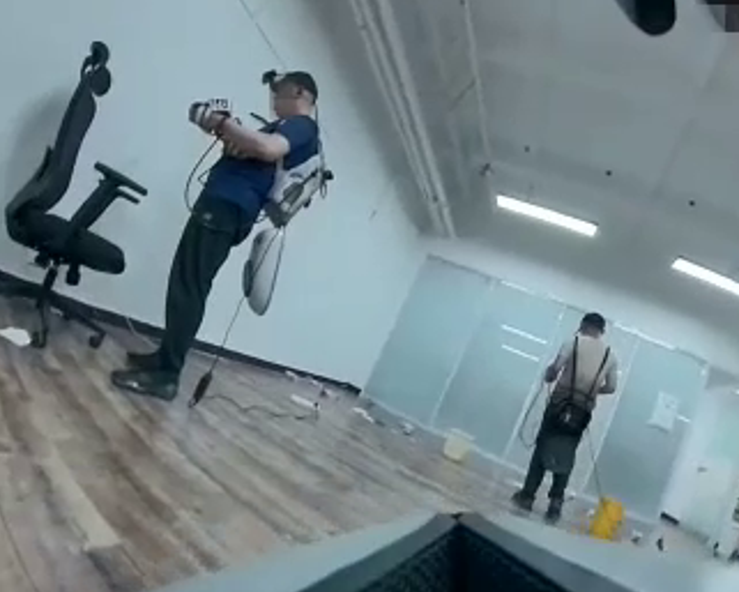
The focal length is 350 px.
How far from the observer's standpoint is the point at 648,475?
310.7 cm

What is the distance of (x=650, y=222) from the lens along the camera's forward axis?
374.9 centimetres

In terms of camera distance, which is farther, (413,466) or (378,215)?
(378,215)

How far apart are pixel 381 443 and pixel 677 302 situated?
15.142 feet

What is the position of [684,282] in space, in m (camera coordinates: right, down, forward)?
(4.519, -0.360, 3.787)

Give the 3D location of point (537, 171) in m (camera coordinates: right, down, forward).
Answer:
(2.208, -1.771, 4.305)

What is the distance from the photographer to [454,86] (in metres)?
3.695

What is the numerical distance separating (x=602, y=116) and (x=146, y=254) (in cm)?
427.2

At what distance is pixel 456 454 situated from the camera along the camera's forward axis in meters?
2.972

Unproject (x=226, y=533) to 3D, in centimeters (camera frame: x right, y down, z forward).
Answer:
(-37.9, 56.2, 73.5)

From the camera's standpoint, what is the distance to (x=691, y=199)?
9.906 ft

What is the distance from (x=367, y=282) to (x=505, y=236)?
227.3 centimetres

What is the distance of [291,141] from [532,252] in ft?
14.082

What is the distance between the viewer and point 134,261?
2163mm

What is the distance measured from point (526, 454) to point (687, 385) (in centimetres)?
247.7

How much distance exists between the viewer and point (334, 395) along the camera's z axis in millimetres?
3848

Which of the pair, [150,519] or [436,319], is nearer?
[150,519]

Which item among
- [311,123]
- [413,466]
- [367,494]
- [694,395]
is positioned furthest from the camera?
[694,395]

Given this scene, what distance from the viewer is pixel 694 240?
343.3 centimetres

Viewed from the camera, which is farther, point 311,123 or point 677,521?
point 677,521

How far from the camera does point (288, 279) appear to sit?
347.9 centimetres

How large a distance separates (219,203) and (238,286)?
1.592m

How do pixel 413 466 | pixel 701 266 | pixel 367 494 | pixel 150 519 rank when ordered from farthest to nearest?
pixel 701 266 > pixel 413 466 > pixel 367 494 > pixel 150 519
